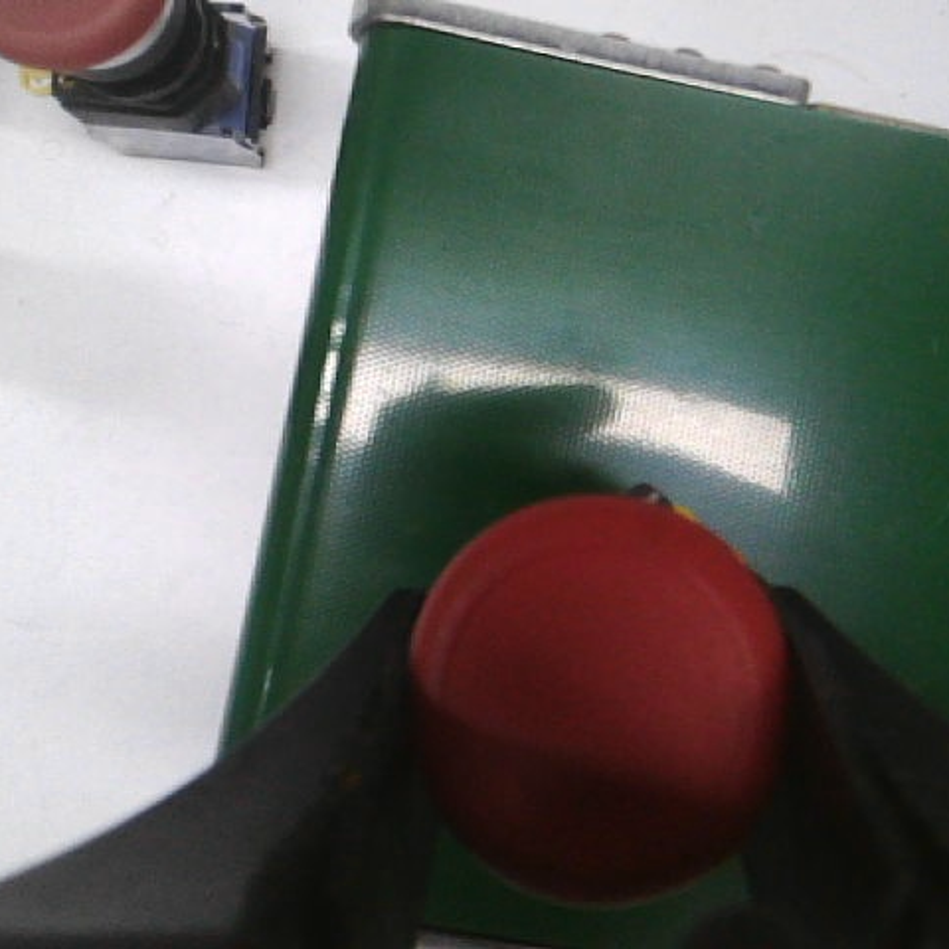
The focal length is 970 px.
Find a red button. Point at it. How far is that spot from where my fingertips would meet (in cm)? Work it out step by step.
Where the fingertips would meet: at (581, 711), depth ≈ 11.6 cm
Red button: at (598, 647), depth ≈ 9.6 cm
Ahead = object depth - fingertip depth = 9.6 - 11.6 = -2.0 cm
Right of the fingertips ≈ 0.2 cm
Down from the fingertips ≈ -1.2 cm
Total distance = √(ahead² + right² + down²) = √((-2.0)² + 0.2² + (-1.2)²) = 2.3 cm
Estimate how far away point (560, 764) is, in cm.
9.4
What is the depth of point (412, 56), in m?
0.166
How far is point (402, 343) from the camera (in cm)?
16.7
